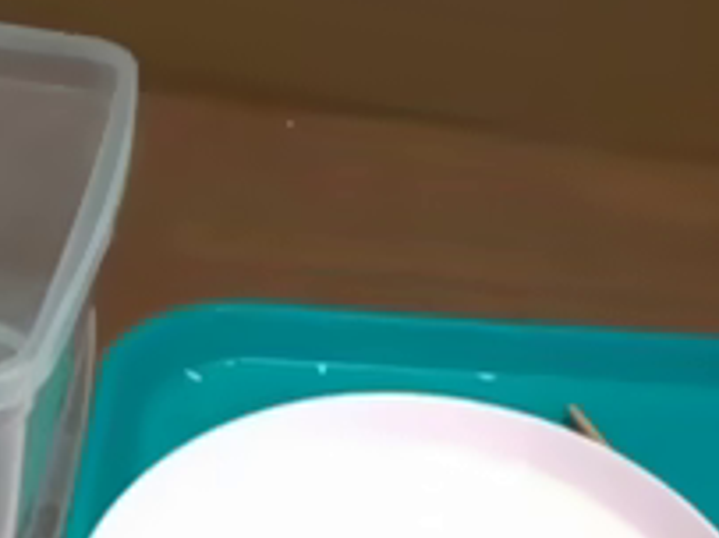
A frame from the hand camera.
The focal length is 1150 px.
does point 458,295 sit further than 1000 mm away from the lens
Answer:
nope
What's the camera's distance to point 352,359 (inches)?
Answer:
16.4 in
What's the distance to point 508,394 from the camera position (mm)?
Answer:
414 mm
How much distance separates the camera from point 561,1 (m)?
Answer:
0.593 m
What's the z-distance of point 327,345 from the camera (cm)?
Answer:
41.5 cm
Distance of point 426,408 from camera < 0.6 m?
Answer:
yep
